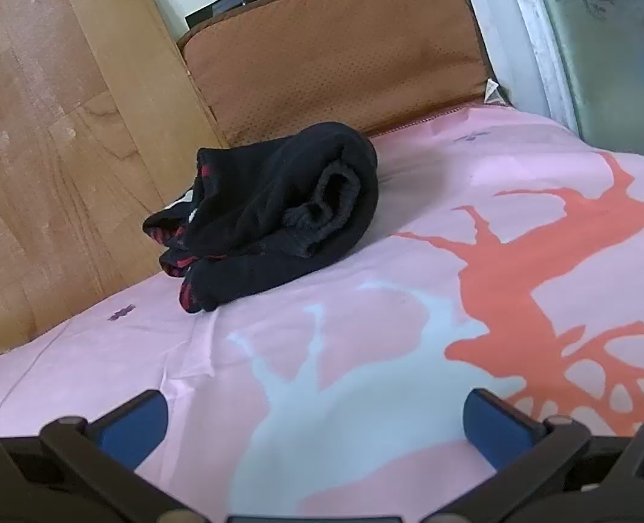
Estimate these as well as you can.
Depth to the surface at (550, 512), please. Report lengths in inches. 2.1 inches
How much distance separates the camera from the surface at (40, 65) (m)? 0.369 meters
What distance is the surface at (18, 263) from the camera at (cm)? 41.6 centimeters
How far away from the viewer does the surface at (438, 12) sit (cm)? 49.1 centimeters
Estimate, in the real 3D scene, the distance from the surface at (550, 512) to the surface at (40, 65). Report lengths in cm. 51.4 centimeters
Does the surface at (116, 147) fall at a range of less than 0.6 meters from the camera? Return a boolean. True
